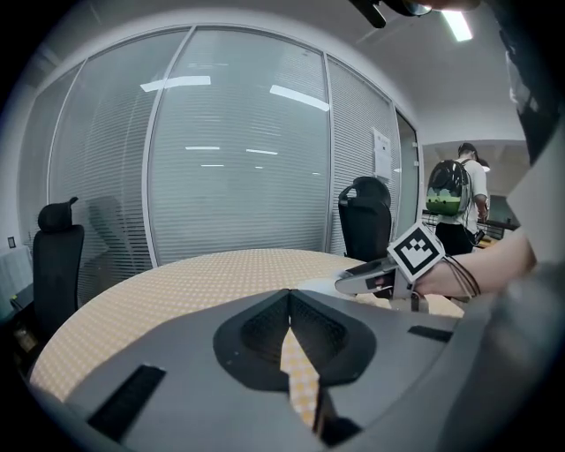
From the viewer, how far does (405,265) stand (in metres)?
0.15

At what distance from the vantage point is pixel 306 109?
2.323ft

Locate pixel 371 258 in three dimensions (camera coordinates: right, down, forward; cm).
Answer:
(38.8, 14.9, 52.4)

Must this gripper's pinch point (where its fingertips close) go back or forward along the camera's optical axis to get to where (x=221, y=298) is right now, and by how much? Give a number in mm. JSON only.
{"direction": "forward", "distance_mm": 180}

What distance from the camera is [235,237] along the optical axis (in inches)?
27.57

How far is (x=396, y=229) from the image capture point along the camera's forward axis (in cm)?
131.4

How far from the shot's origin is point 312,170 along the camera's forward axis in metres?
0.80

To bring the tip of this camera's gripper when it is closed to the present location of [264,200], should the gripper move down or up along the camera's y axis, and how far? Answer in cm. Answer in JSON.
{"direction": "up", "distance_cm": 18.7}

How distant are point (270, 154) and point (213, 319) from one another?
0.77 metres

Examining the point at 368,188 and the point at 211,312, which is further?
the point at 368,188

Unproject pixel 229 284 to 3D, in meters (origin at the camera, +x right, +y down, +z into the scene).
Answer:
(-0.159, 0.174, 0.352)

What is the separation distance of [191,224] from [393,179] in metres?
1.81

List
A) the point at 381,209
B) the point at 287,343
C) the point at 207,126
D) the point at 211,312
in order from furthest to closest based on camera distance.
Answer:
the point at 207,126
the point at 381,209
the point at 287,343
the point at 211,312

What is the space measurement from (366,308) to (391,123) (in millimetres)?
1970

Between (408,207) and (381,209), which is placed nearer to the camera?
(381,209)

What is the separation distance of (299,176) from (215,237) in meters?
0.59

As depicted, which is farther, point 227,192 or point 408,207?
point 408,207

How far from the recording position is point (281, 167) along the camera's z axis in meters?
0.72

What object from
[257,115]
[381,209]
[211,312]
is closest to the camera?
[211,312]

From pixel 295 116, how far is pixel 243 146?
391mm

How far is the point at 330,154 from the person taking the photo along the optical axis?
819 millimetres

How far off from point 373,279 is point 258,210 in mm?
630

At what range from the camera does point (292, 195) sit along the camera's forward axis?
0.78 m

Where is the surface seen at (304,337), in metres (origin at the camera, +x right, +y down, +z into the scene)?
(0.015, 0.082, 0.079)

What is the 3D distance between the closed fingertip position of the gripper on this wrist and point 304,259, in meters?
0.44

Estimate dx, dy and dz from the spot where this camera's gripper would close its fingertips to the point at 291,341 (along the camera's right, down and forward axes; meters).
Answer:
(0.006, 0.153, 0.082)

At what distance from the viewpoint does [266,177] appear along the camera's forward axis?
70.5 centimetres
